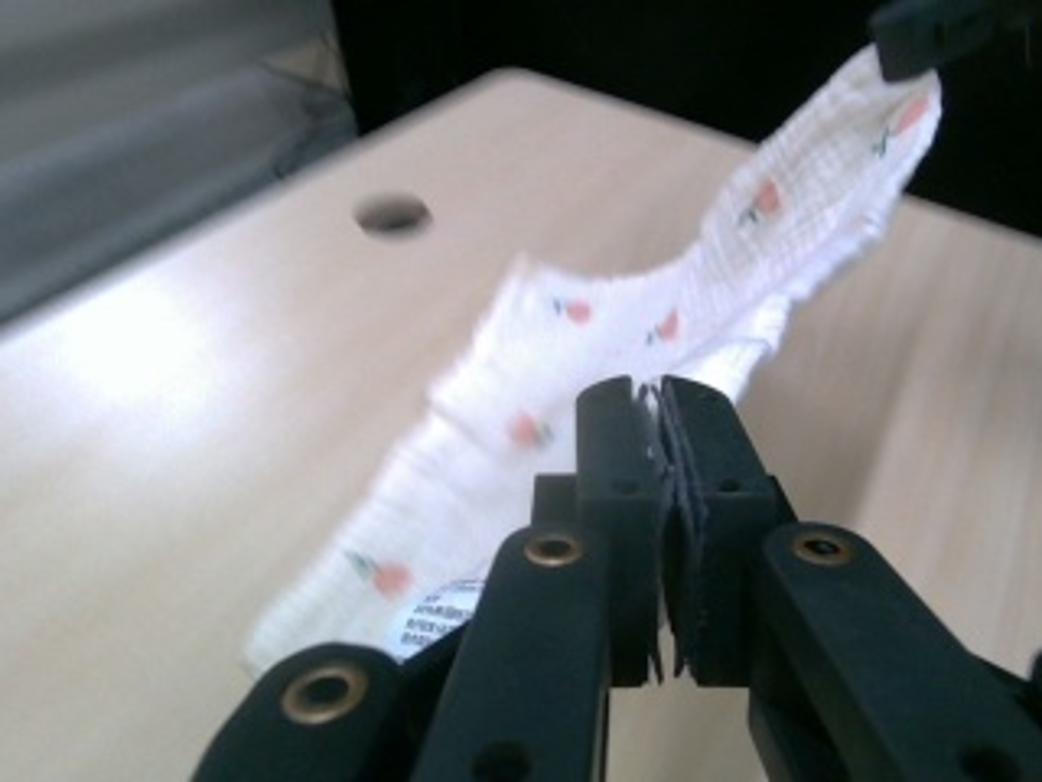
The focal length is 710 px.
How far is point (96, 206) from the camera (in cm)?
149.1
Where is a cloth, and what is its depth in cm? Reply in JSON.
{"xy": [369, 591], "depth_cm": 28.6}
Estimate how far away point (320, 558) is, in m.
0.297
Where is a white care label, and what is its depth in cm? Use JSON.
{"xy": [408, 627], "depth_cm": 27.5}
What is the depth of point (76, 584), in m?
0.283
